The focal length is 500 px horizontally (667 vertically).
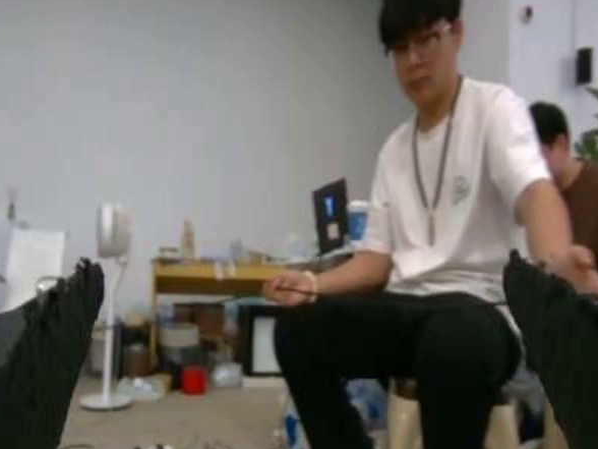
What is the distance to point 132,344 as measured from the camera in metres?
3.668

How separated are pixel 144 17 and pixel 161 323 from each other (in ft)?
7.461

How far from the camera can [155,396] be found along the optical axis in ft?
10.608

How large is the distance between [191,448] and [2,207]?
303.4cm

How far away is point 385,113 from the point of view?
5465 mm

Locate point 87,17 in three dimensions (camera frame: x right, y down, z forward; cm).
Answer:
(-197.7, -144.8, 464.6)

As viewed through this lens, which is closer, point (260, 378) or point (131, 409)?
point (131, 409)

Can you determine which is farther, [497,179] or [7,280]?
[7,280]

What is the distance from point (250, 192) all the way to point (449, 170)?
3.773 meters

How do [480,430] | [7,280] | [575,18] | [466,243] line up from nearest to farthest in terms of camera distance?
1. [480,430]
2. [466,243]
3. [7,280]
4. [575,18]

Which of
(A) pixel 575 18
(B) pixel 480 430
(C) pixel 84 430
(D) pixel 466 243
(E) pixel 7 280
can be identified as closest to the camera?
(B) pixel 480 430

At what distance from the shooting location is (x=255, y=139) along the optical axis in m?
5.007

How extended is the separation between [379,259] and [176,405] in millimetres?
2102

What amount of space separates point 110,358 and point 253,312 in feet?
4.230

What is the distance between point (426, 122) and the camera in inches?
51.86

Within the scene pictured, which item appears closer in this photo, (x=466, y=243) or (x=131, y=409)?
(x=466, y=243)

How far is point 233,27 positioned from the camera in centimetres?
505.6

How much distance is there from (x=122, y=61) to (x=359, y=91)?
2.408 metres

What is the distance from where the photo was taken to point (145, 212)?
4.630m

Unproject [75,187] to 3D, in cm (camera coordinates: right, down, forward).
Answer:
(-205.8, -25.9, 448.7)

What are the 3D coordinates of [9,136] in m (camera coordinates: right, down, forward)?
(-2.610, -0.596, 4.371)

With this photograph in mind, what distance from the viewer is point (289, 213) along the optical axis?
4.979 meters

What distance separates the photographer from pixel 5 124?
14.334 ft
